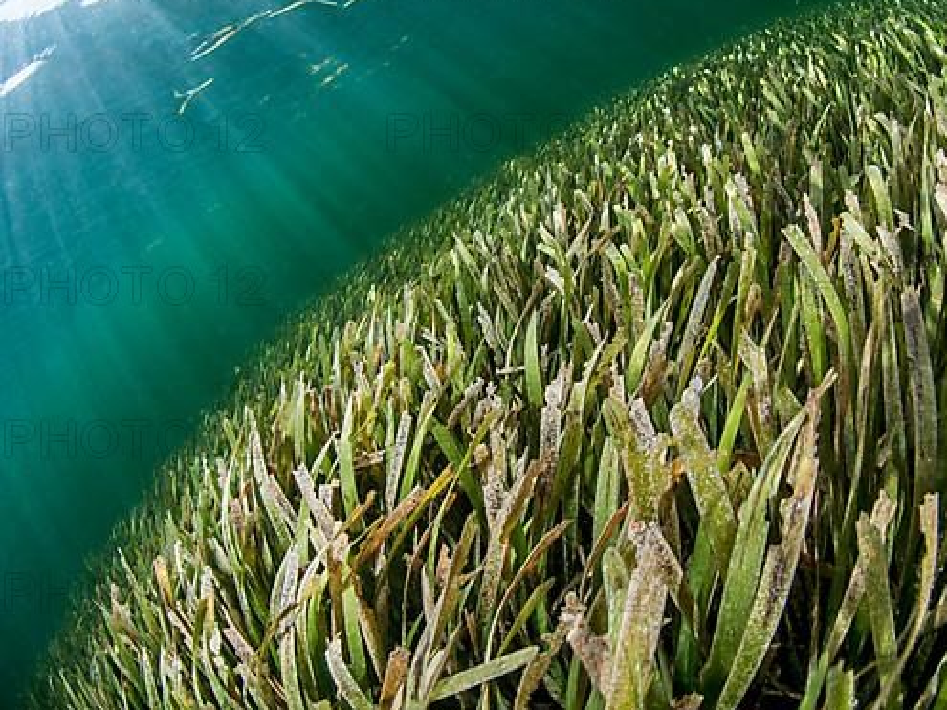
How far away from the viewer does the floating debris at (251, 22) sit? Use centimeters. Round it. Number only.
204
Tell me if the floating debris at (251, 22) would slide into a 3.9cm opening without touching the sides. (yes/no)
Yes.
